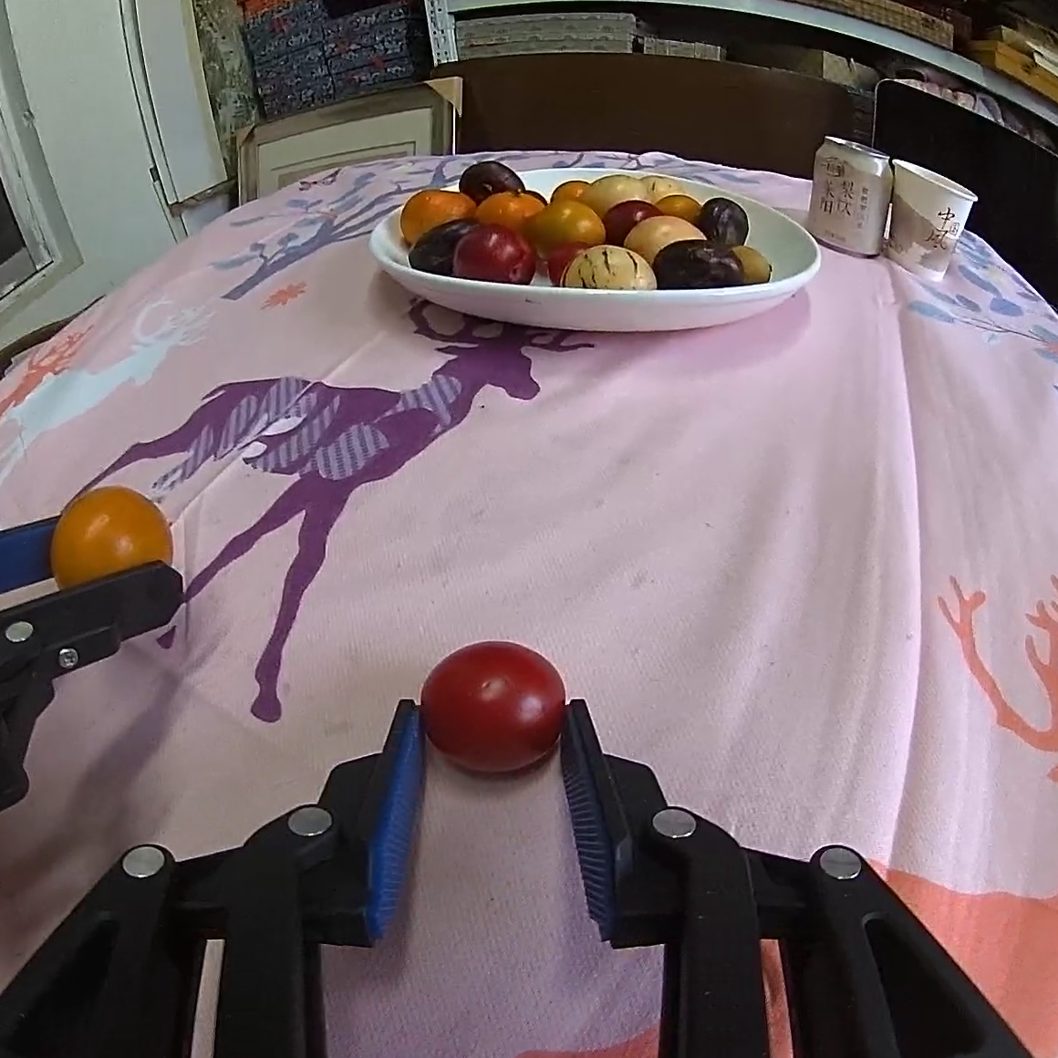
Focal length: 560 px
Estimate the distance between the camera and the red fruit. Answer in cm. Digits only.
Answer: 11.1
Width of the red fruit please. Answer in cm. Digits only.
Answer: 3.1
